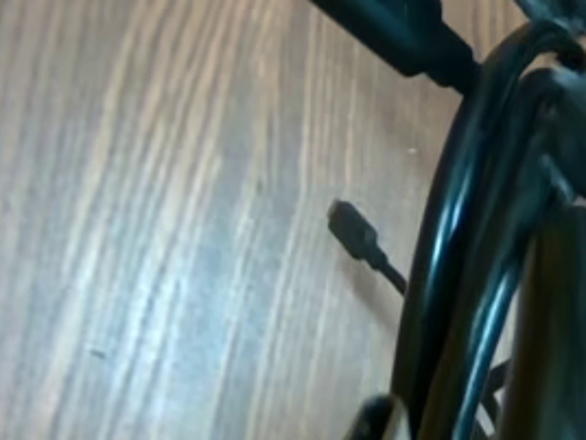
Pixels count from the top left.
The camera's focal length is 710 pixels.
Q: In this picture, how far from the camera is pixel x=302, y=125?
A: About 0.339 m.
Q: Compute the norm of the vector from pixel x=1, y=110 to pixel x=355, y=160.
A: Around 0.156 m, point to point.
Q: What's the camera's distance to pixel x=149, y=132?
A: It's 0.337 m away.
